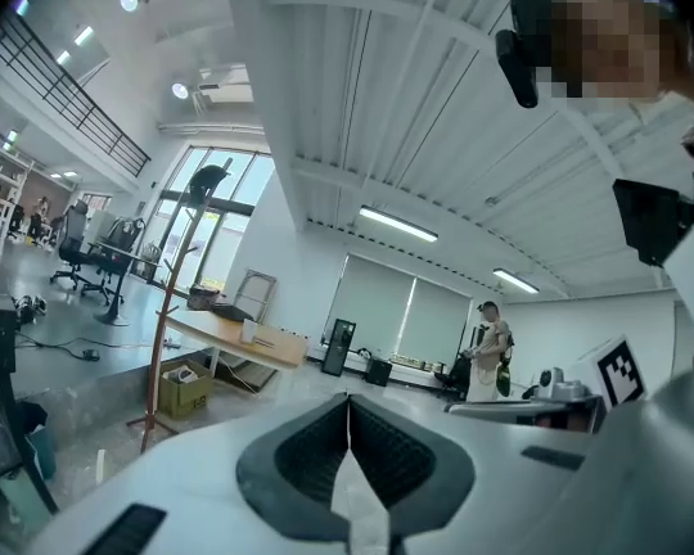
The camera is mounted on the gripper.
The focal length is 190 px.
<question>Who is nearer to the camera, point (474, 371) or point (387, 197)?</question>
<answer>point (474, 371)</answer>
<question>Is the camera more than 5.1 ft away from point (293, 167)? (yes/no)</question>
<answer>yes</answer>
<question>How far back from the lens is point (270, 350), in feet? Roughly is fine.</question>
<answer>approximately 4 ft</answer>
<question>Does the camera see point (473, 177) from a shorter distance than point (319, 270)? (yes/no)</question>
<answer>yes</answer>
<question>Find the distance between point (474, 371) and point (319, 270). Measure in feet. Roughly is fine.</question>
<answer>approximately 11 ft</answer>
